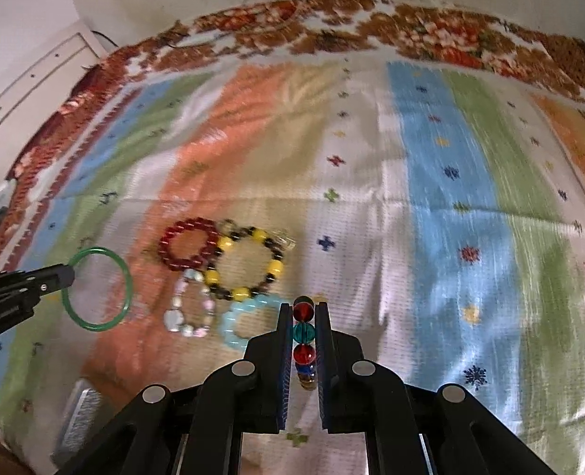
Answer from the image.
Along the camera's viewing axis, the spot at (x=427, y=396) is 2.6 inches out.
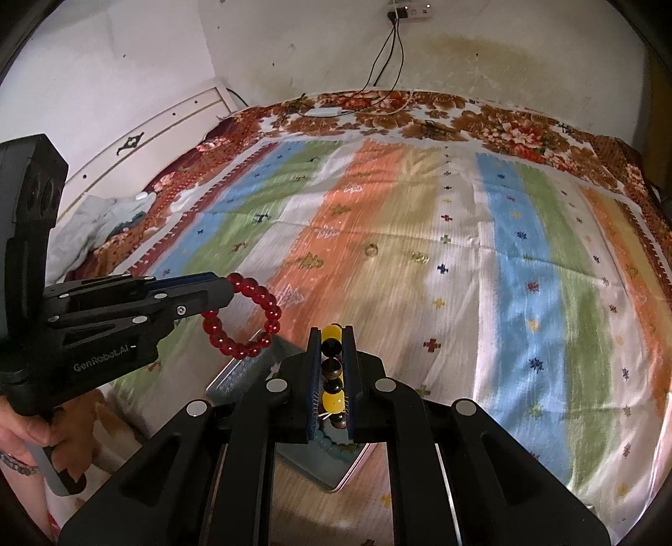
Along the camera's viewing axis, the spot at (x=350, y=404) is 2.8 inches out.
